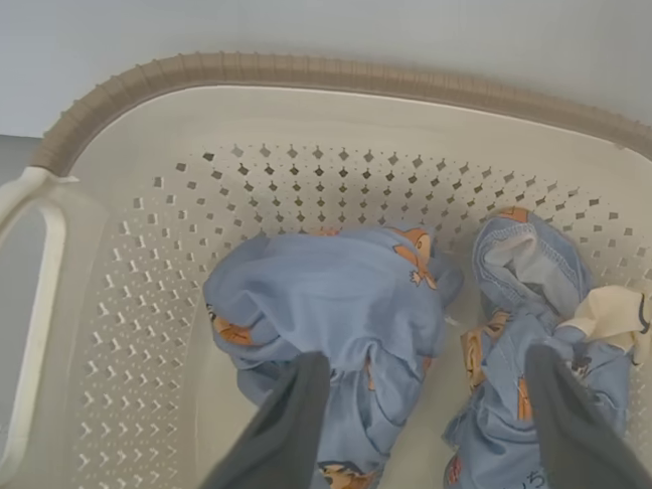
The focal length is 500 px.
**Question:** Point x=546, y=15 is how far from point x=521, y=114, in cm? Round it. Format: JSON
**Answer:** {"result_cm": 5}

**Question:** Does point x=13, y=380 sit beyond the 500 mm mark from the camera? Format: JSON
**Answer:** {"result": false}

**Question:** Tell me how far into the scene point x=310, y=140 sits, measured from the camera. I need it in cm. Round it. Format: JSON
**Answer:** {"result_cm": 24}

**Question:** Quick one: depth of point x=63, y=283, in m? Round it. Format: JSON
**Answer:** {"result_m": 0.20}

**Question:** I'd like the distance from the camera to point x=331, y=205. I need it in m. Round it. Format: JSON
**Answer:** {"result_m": 0.29}

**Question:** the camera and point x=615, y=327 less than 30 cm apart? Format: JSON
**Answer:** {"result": true}

